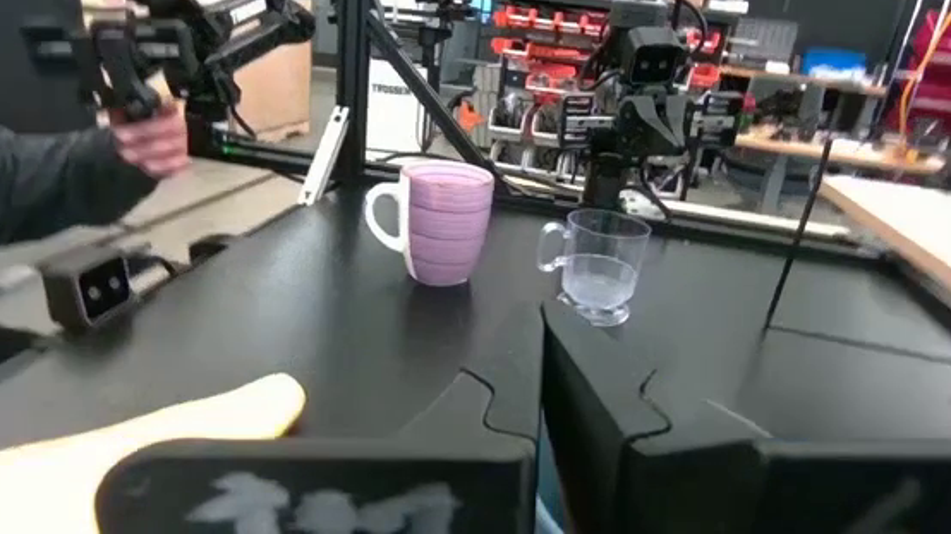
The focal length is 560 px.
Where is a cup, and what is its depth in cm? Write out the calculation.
Pixel: (440, 193)
Edges: (415, 279), (434, 162)
Size in pixels = sqrt((434 - 415)^2 + (279 - 162)^2) = 119 px
Real size ≈ 11.2 cm
Depth = focal length * real size / size in pixels = 560 * 11.2 / 119 = 52.7 cm
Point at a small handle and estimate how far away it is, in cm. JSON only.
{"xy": [387, 189], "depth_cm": 51.6}
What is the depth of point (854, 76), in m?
3.350
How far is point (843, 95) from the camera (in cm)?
335.2
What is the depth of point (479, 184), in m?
0.505
